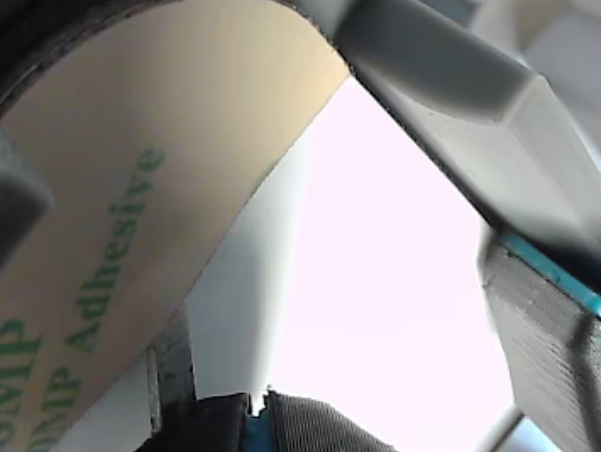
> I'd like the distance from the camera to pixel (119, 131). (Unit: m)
Roughly 0.097 m from the viewpoint.
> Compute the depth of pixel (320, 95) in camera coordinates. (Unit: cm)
Roughly 11.4 cm from the viewpoint.
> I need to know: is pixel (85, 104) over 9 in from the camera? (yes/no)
No
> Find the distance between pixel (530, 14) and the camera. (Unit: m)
Roughly 0.319 m from the viewpoint.
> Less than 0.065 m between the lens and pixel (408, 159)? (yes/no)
No
